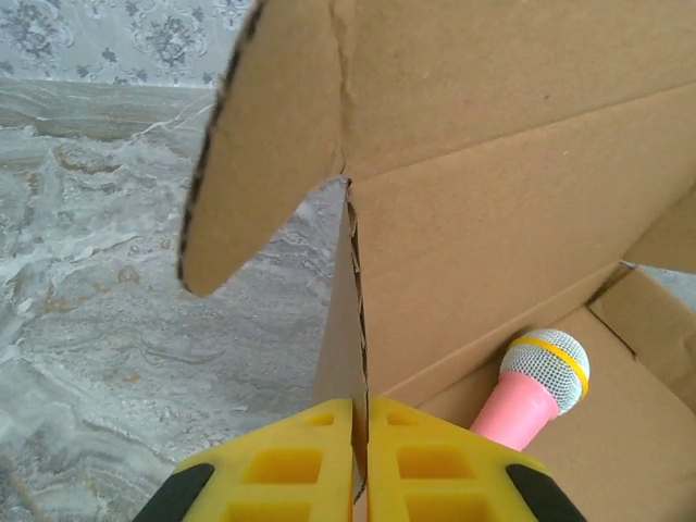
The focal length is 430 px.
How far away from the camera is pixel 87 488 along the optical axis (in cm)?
21.8

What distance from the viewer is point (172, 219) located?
32.6 cm

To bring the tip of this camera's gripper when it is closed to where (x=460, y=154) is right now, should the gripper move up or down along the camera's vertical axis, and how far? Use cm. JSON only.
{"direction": "up", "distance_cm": 6.0}

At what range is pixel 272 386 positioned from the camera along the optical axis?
0.875ft

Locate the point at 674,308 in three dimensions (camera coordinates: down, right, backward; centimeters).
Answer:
(3.3, 22.8, -29.9)

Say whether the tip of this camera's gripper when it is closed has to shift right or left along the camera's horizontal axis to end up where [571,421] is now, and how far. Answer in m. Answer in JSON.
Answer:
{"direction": "right", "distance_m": 0.146}

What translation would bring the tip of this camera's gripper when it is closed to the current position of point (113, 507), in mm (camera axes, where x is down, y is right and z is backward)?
(90, -124, -123)

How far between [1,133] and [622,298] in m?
0.51

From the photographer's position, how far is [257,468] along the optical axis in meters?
0.07

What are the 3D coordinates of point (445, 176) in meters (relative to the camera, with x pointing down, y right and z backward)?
(-0.020, 0.022, -0.102)

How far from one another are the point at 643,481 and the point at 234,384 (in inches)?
10.55

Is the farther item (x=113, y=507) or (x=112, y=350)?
(x=112, y=350)

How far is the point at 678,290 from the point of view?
0.39m

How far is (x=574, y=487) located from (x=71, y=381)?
0.31 m

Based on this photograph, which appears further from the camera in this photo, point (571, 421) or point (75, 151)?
point (75, 151)

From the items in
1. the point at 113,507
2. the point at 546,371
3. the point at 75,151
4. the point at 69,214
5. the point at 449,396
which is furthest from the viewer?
the point at 75,151

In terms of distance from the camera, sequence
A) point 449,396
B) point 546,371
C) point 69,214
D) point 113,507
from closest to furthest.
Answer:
point 113,507
point 546,371
point 449,396
point 69,214

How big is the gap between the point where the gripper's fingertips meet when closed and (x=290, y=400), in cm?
18.3

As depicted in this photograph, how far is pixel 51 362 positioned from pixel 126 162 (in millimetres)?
175

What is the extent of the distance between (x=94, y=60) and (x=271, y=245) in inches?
10.66

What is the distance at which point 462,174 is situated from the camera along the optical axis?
0.345 ft

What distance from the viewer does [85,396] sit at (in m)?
0.24

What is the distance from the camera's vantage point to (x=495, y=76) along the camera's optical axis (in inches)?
3.35

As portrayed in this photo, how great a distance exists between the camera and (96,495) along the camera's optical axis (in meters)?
0.22

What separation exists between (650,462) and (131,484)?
12.61 inches

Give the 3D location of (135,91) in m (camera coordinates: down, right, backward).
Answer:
(-0.162, -0.209, -0.405)

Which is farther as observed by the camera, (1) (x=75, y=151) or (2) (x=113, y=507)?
(1) (x=75, y=151)
